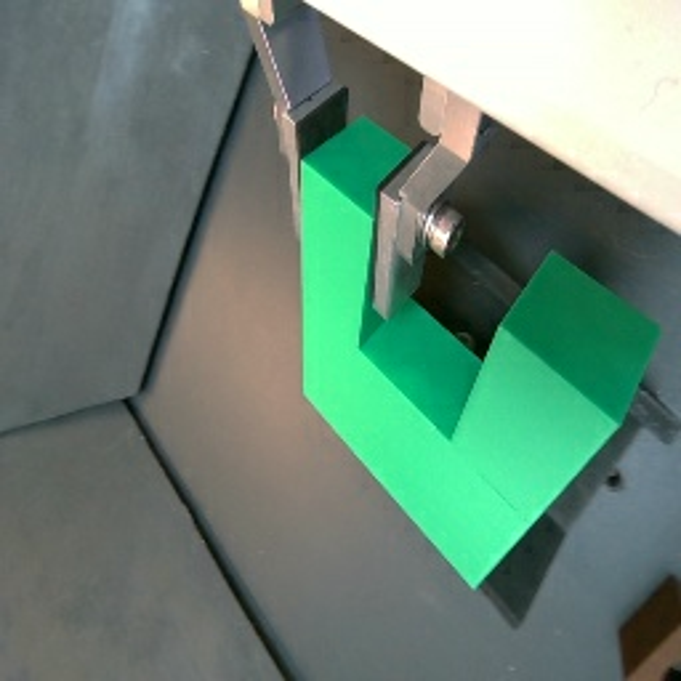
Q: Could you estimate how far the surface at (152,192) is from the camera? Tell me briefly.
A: Its depth is about 289 millimeters.
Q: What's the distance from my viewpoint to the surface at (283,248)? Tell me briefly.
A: Depth: 268 millimeters.
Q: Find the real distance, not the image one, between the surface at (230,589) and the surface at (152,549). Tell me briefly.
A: Approximately 63 millimeters.
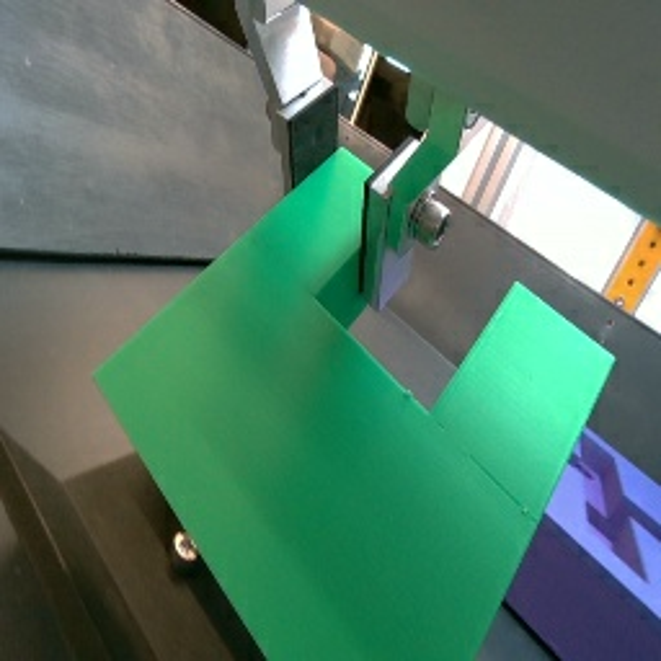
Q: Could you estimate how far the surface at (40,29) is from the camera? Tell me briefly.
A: Its depth is about 285 millimeters.
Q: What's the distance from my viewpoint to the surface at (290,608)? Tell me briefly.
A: Depth: 82 millimeters.
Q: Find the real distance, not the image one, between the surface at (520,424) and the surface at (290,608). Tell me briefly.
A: Approximately 63 millimeters.
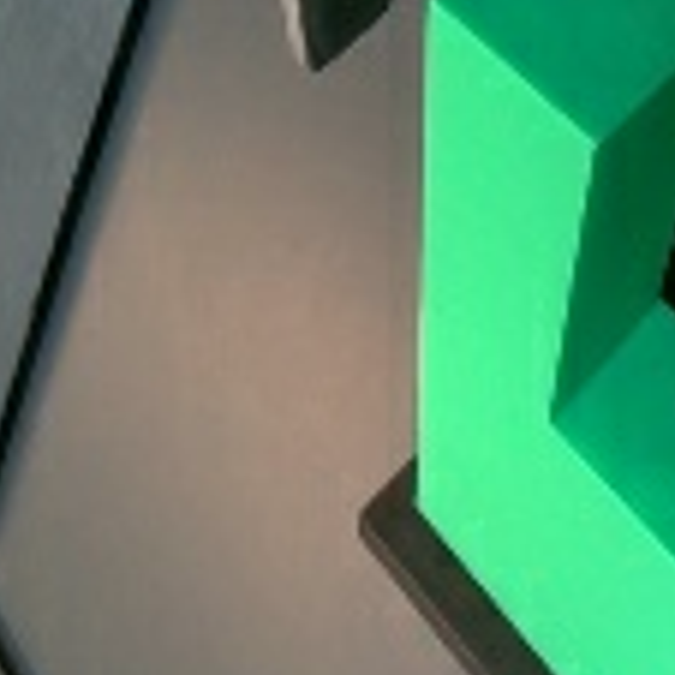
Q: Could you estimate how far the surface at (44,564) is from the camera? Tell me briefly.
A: Its depth is about 333 millimeters.
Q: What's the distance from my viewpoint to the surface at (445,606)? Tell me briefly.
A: Depth: 192 millimeters.
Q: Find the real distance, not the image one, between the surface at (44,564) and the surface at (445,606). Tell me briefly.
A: Approximately 187 millimeters.
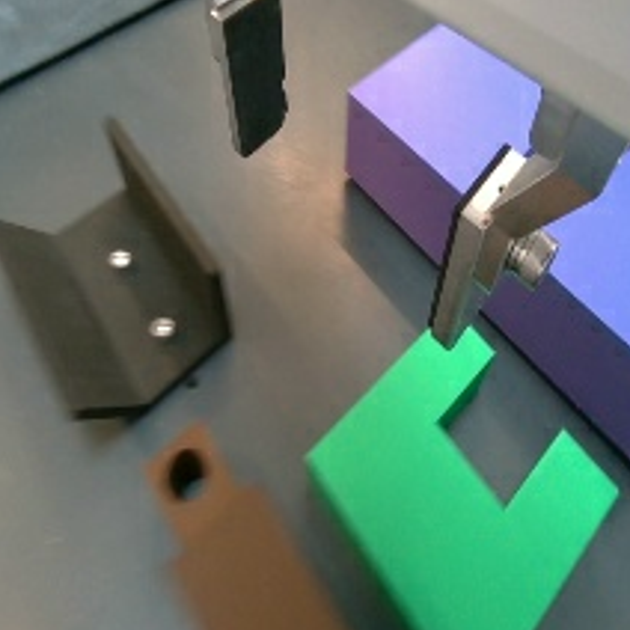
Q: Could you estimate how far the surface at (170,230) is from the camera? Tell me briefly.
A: Its depth is about 256 millimeters.
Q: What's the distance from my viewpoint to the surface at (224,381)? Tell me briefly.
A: Depth: 262 millimeters.
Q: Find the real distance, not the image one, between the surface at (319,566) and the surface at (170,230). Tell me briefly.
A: Approximately 153 millimeters.
